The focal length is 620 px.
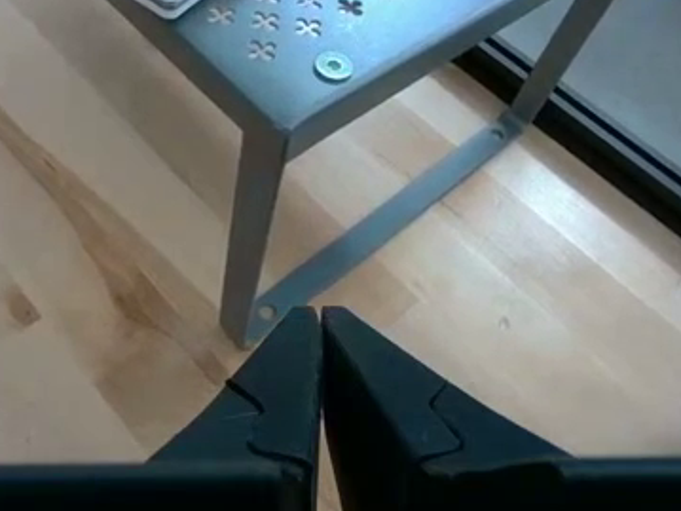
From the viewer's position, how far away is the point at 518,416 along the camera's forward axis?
26.8 centimetres

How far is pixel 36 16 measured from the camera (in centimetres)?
32.5

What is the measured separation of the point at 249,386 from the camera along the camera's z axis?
7.4 centimetres

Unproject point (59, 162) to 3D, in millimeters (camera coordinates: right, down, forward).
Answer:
(-134, -44, 280)

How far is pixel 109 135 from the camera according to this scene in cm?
29.4

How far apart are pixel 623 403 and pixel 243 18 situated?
23.0 centimetres

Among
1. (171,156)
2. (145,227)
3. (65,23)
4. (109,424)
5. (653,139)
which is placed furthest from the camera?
(653,139)

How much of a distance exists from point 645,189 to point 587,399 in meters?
0.131

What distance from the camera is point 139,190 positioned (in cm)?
28.2

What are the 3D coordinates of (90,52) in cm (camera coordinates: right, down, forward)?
(-13.6, -11.1, 32.0)

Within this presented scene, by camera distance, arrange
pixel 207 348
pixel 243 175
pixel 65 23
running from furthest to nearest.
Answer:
1. pixel 65 23
2. pixel 207 348
3. pixel 243 175

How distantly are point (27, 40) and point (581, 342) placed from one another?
31.9 centimetres

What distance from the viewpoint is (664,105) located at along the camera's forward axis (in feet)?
5.925

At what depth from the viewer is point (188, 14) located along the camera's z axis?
0.496 ft

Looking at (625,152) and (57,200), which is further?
(625,152)

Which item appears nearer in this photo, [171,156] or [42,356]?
[42,356]

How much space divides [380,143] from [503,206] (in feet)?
0.233

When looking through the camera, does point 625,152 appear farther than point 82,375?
Yes

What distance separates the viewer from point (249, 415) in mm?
67

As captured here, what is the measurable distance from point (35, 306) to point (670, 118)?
189.1 centimetres

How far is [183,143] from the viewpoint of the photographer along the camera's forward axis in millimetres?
302

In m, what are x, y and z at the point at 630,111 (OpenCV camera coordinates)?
(0.787, -0.396, 1.762)

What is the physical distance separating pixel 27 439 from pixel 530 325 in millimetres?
217
